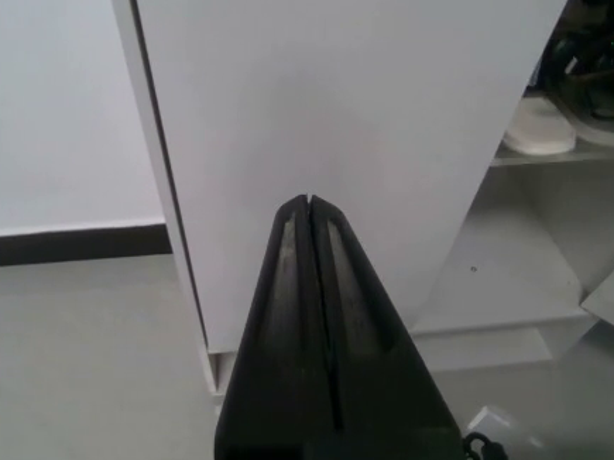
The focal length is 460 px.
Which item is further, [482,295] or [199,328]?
[482,295]

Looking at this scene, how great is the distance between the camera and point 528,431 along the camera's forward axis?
51.9cm

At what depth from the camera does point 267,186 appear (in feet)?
0.857

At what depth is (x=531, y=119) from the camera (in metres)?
0.353

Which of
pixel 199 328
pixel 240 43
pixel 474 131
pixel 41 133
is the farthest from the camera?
pixel 41 133

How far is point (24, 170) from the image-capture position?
1.542 ft

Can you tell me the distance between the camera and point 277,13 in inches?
7.47

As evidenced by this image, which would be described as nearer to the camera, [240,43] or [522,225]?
[240,43]

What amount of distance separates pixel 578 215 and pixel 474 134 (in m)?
0.293

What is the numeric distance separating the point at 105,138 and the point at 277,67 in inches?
12.61

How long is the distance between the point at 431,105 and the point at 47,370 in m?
0.491

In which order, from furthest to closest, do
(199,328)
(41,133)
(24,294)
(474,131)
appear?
(24,294) > (41,133) > (199,328) > (474,131)

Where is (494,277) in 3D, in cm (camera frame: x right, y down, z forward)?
(19.4, 5.0, 49.3)

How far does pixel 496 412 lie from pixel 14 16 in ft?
2.037

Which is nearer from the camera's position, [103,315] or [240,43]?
[240,43]

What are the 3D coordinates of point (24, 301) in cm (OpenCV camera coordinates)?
(-34.9, 8.8, 53.3)

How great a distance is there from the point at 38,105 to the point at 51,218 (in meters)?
0.152

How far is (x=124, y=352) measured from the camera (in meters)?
0.512

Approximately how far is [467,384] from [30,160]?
0.548m

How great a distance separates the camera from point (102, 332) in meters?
0.522

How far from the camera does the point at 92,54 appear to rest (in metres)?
0.397

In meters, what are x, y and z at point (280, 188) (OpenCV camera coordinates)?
(-0.017, -0.024, 0.263)

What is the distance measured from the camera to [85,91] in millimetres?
420
